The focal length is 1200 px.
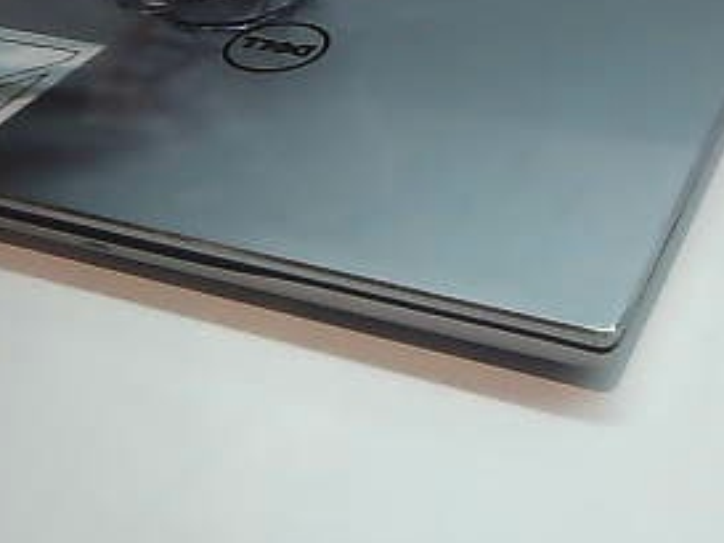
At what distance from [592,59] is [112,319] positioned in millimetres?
183

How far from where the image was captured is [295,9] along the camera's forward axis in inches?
18.16

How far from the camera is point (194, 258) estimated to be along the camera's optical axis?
34.6cm

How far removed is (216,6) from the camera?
1.500 ft

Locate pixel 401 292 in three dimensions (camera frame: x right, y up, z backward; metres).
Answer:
(0.010, -0.006, -0.318)

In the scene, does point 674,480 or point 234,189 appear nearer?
point 674,480

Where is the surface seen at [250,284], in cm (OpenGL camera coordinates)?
(-3.2, -0.4, -34.3)

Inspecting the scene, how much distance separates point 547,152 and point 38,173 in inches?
6.31

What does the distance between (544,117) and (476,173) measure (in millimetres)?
38

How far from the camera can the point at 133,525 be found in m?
0.29

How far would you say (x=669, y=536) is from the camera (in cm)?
27.0

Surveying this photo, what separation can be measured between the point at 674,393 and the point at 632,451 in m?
0.02

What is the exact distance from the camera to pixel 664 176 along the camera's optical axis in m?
0.35

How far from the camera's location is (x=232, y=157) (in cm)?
37.8

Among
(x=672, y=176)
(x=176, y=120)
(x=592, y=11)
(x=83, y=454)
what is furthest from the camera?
(x=592, y=11)

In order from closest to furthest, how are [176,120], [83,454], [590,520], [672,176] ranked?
1. [590,520]
2. [83,454]
3. [672,176]
4. [176,120]

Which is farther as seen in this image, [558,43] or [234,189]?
[558,43]

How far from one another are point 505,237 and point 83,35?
21.2 centimetres

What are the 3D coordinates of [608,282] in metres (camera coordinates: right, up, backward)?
(0.063, -0.003, -0.311)

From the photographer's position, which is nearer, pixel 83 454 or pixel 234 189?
pixel 83 454

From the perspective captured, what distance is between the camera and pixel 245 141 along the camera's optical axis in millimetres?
385

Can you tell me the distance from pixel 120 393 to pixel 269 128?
108 millimetres

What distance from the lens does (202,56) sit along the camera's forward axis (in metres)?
0.44
